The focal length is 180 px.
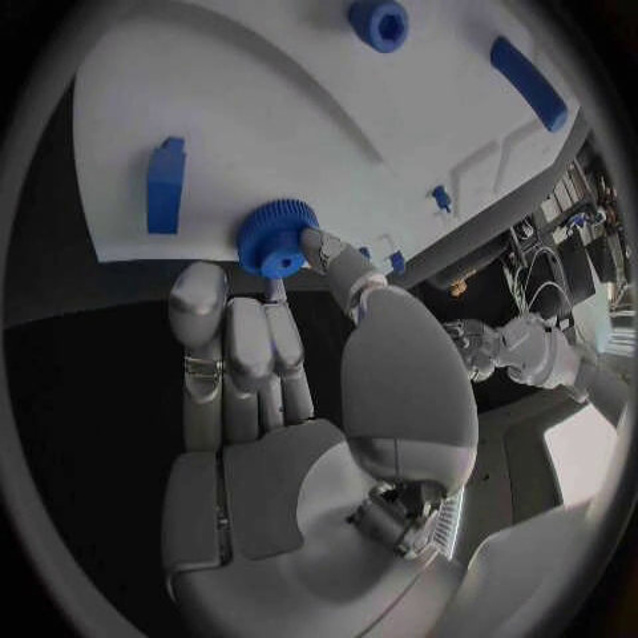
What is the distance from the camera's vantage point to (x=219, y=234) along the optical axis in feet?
0.335

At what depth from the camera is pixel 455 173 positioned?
10.7 cm

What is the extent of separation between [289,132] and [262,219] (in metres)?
0.044

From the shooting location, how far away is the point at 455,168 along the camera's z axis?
10.4 centimetres

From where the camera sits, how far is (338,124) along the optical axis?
65 mm

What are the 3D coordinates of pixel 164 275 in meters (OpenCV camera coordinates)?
(-0.118, -0.027, 0.111)

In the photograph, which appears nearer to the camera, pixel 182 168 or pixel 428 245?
pixel 182 168

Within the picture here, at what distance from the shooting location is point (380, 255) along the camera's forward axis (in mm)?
236

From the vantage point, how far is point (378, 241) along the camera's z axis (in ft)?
0.627

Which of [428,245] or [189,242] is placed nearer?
[189,242]

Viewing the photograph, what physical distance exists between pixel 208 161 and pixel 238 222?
4.2 centimetres

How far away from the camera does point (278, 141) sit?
0.065m

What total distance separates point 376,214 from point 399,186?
0.030 meters

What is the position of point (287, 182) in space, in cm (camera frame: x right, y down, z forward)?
(-1.5, -6.0, 8.8)

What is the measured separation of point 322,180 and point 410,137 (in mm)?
58

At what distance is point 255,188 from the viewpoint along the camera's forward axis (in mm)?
84

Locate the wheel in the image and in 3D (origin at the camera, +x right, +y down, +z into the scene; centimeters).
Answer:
(277, 239), at (-2.3, -4.0, 10.8)

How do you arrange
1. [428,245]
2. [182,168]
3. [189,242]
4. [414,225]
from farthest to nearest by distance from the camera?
[428,245], [414,225], [189,242], [182,168]
